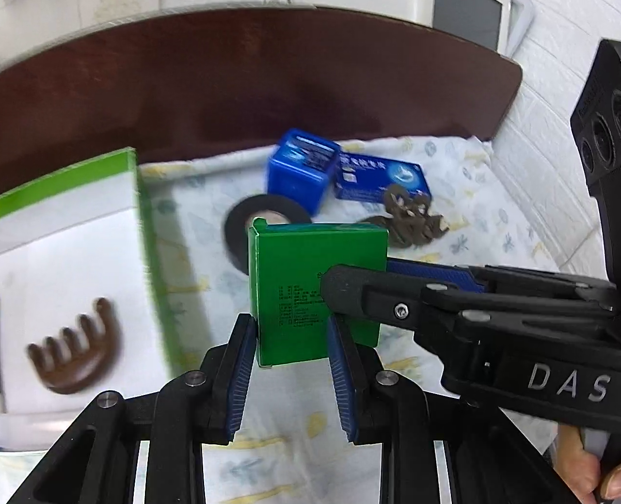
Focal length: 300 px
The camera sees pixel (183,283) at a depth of 21.7 cm.
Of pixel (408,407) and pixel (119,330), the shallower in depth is pixel (408,407).
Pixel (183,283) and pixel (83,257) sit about 10.1 cm from each other.
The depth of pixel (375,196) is 29.1 cm.
